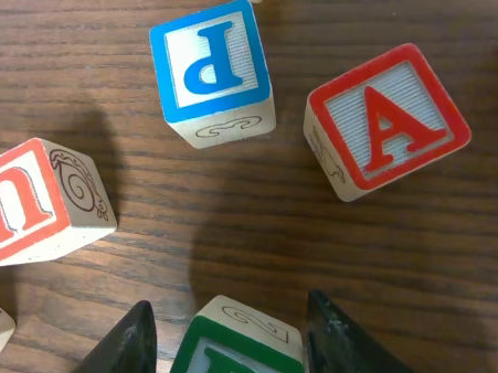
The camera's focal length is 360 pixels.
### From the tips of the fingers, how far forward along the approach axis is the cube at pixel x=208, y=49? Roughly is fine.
Looks like 3 centimetres.

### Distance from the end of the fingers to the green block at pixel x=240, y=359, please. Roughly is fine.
1 centimetre away.

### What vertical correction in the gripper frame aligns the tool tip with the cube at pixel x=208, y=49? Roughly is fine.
It's 7 centimetres up.

